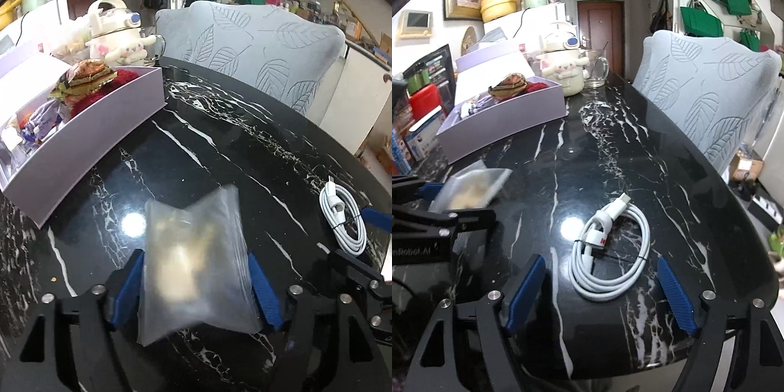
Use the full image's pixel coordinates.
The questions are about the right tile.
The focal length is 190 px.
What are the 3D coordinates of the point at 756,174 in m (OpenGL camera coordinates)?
(1.385, 0.203, -1.063)

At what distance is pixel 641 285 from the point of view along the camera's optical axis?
0.109 m

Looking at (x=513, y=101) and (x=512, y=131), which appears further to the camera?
(x=512, y=131)

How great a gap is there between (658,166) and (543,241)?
14.0 cm

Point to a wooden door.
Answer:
(600, 29)

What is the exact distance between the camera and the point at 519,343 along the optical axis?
86 millimetres

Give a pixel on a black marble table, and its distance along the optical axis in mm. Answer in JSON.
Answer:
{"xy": [605, 157], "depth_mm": 209}

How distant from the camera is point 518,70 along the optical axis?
0.408 m

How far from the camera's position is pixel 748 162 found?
1008 millimetres

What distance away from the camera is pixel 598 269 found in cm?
12.1

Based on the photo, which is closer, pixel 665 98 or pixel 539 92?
pixel 539 92

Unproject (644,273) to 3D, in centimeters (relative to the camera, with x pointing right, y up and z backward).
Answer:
(3.8, -5.3, -11.5)

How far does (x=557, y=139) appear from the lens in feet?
0.817

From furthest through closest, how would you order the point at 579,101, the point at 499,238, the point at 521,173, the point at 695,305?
1. the point at 579,101
2. the point at 521,173
3. the point at 499,238
4. the point at 695,305

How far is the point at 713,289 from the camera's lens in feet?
0.320

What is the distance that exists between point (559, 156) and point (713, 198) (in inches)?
6.92

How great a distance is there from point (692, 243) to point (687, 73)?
430 mm

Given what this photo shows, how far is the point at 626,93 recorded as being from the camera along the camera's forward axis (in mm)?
391

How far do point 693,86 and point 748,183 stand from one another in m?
1.292

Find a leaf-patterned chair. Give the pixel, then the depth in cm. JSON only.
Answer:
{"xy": [705, 99], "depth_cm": 29.1}
